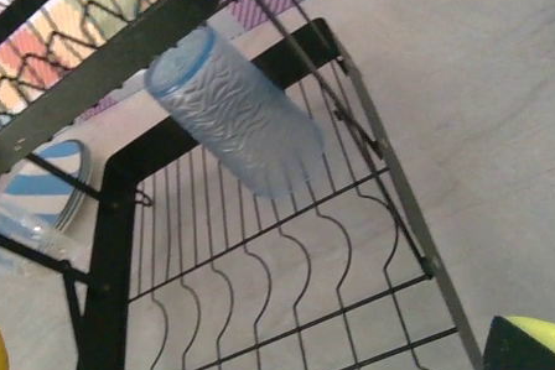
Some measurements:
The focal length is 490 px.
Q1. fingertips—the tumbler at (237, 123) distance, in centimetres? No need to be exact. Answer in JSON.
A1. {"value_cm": 27}

